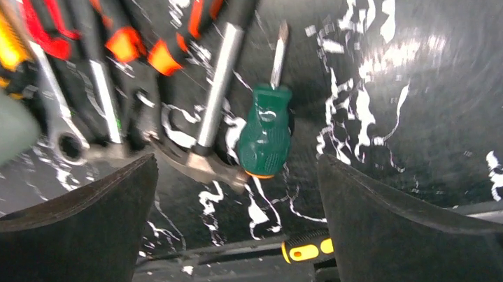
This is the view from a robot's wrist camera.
Checking alignment with the screwdriver at (x=306, y=248): does the arm go left or right? -> right
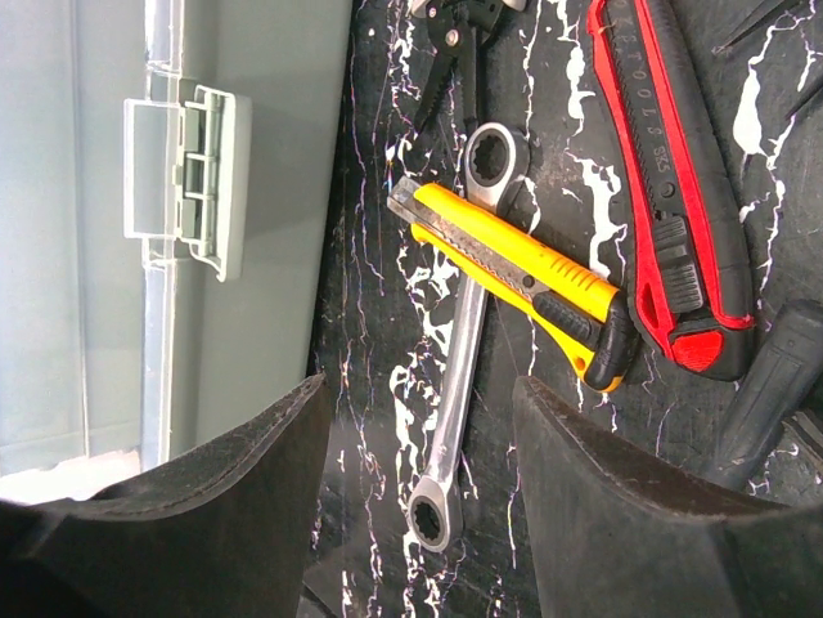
Checking alignment with the black tool handle at (x=809, y=331): does the arm go left or right? -> right
